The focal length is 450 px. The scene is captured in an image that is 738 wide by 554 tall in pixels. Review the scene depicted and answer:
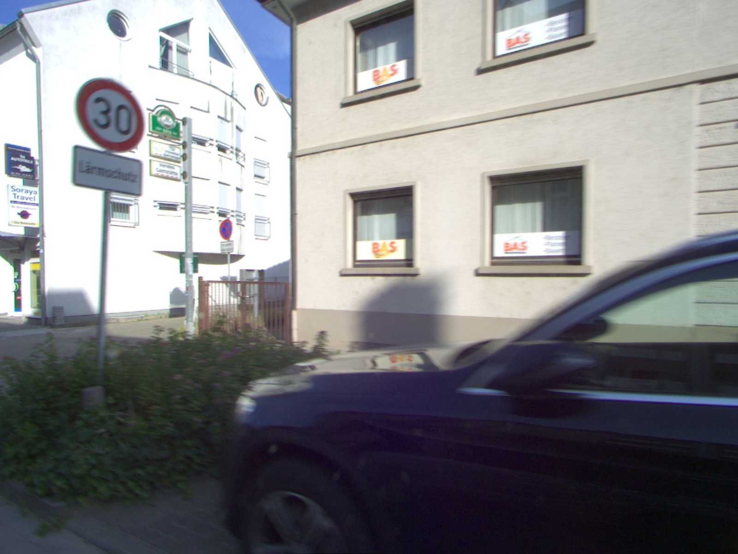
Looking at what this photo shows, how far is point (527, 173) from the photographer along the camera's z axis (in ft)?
23.8

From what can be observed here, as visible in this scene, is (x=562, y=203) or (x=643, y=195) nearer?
(x=643, y=195)

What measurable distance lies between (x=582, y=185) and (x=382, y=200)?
11.4 ft

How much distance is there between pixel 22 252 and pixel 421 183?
16.1 metres

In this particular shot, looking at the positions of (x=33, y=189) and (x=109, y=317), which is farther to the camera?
(x=109, y=317)

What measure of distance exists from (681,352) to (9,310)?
2021cm

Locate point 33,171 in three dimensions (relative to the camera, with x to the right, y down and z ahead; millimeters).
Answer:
(-10582, -3194, 13688)

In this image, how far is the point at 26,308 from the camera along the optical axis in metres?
14.7

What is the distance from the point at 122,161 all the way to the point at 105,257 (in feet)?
45.0

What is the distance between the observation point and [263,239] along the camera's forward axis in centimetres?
2262

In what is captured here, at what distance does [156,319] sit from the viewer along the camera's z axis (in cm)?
1603

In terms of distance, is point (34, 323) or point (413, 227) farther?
point (34, 323)

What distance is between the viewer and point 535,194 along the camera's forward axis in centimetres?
756

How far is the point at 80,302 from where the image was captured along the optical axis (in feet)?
48.4

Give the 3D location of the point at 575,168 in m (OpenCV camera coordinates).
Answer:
(3.04, -1.54, 6.94)

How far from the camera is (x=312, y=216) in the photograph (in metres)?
9.24

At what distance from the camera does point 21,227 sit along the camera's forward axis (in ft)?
48.3

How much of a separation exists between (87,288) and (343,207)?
1115cm

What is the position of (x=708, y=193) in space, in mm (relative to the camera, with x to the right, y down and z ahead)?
(4343, -1028, 6131)

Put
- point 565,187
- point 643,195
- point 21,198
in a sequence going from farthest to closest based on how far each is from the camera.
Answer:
point 21,198 > point 565,187 > point 643,195

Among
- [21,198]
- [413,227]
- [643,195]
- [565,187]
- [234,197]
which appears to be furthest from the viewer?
[234,197]

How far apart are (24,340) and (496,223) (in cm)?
1149

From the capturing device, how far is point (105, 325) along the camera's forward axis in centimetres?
1417
